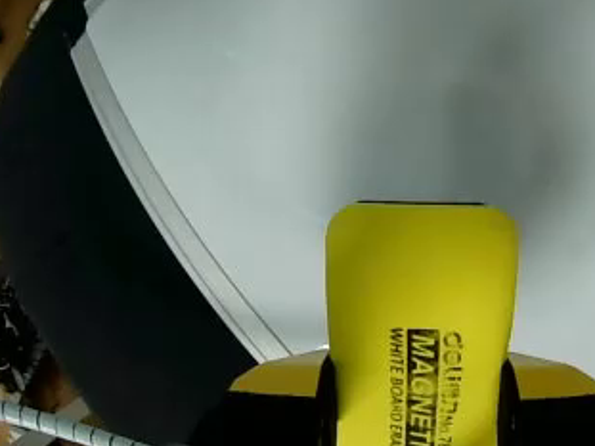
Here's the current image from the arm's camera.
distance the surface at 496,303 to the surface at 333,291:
3.8 centimeters
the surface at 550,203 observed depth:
14.3 centimeters
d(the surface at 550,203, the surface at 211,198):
15.1 centimeters
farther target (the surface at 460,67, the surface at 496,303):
the surface at 460,67
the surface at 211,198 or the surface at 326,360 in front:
the surface at 326,360
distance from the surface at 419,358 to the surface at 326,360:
2.2 centimeters
